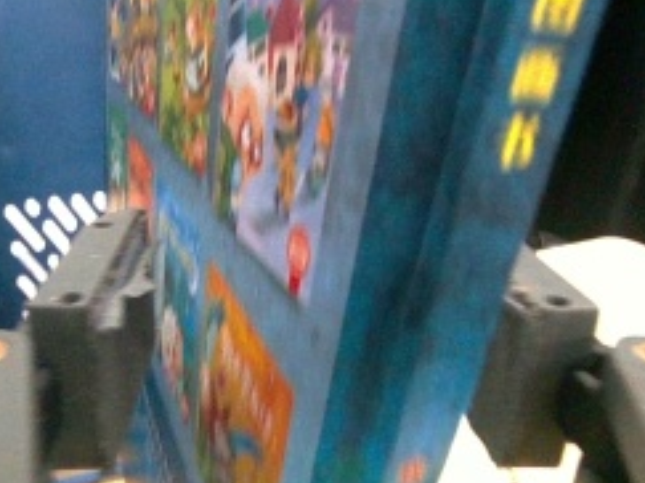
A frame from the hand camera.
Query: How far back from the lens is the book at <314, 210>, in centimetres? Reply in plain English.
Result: The book at <314, 210> is at a depth of 6.1 centimetres.
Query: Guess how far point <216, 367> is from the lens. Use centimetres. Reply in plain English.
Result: The camera sees point <216, 367> at a depth of 9.3 centimetres.
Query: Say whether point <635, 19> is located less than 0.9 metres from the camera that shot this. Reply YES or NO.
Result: NO
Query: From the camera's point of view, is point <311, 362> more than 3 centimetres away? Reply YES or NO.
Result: YES
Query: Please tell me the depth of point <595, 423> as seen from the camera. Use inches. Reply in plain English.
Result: Point <595, 423> has a depth from the camera of 3.1 inches.
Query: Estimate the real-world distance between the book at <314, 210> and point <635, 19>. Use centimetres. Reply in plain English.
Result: The distance of the book at <314, 210> from point <635, 19> is about 150.3 centimetres.
